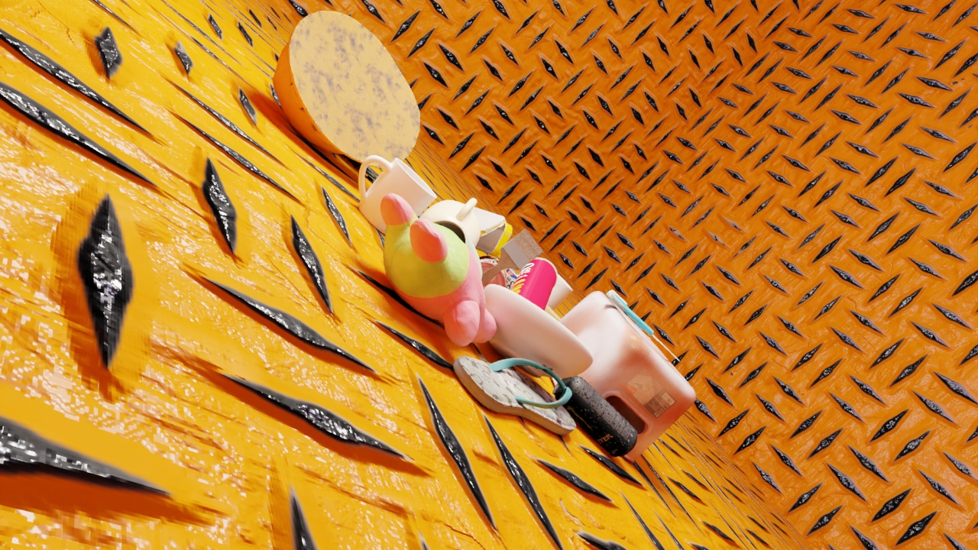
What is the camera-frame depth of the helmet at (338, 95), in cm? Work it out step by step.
Edges: (346, 14), (346, 156)
Real size across the line of sight ≈ 22.3 cm
Apparent size = 156 - 14 = 142 px
Focal length ≈ 700 px
Distance from the camera = focal length × real size / apparent size = 700 × 22.3 / 142 = 109.9 cm
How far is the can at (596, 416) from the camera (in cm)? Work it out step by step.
Edges: (563, 379), (634, 446)
Real size across the line of sight ≈ 14.1 cm
Apparent size = √((634 - 563)² + (446 - 379)²) = 98 px
Distance from the camera = focal length × real size / apparent size = 700 × 14.1 / 98 = 100.7 cm
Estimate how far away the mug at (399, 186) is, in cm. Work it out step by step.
Edges: (365, 158), (421, 213)
Real size across the line of sight ≈ 11.2 cm
Apparent size = √((421 - 365)² + (213 - 158)²) = 78 px
Distance from the camera = focal length × real size / apparent size = 700 × 11.2 / 78 = 100.5 cm
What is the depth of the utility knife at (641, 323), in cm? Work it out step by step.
Edges: (608, 291), (677, 361)
Real size across the line of sight ≈ 16.4 cm
Apparent size = √((677 - 608)² + (361 - 291)²) = 98 px
Distance from the camera = focal length × real size / apparent size = 700 × 16.4 / 98 = 117.1 cm
